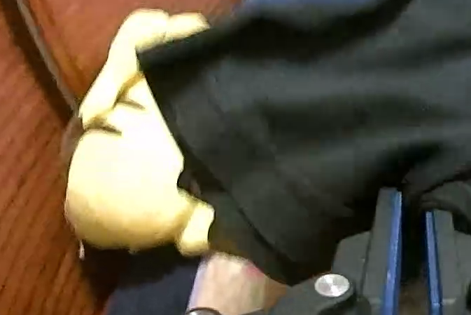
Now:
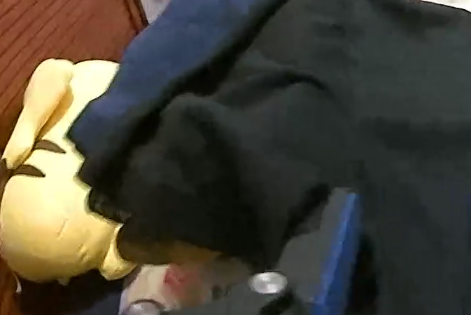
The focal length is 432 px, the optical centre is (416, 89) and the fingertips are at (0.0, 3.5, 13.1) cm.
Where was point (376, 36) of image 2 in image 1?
out of view
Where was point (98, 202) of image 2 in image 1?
[182, 171]
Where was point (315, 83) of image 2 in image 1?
out of view
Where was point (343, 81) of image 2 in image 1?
out of view
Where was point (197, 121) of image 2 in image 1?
[343, 78]
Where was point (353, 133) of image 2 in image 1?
out of view
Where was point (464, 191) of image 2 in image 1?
out of view
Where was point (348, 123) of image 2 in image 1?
out of view
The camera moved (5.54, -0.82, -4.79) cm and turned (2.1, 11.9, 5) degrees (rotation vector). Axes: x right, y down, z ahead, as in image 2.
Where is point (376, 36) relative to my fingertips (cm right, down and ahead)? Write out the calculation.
Match in image 1: out of view, so can't triangulate
Estimated depth: about 29.8 cm
Right of the camera = (x - centre x) * depth / focal length = (376 - 416) * 29.8 / 432 = -2.8 cm
Down from the camera = (y - centre y) * depth / focal length = (36 - 89) * 29.8 / 432 = -3.7 cm
Offset = (right, down, depth) - fingertips = (-2.8, -3.7, 29.8) - (0.0, 3.5, 13.1) = (-2.8, -7.2, 16.7) cm
If I closed now, would that point be between the fingertips? no
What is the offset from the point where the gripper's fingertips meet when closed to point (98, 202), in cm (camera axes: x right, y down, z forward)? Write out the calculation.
Match in image 1: (182, 171)
Lens distortion: too large to triangulate
Estimated depth: about 20.4 cm
Right of the camera: about -19.4 cm
Down from the camera: about 6.9 cm
Offset = (right, down, depth) - fingertips = (-19.4, 6.9, 20.4) - (0.0, 3.5, 13.1) = (-19.4, 3.4, 7.3) cm
If I closed now, would that point be between the fingertips? no
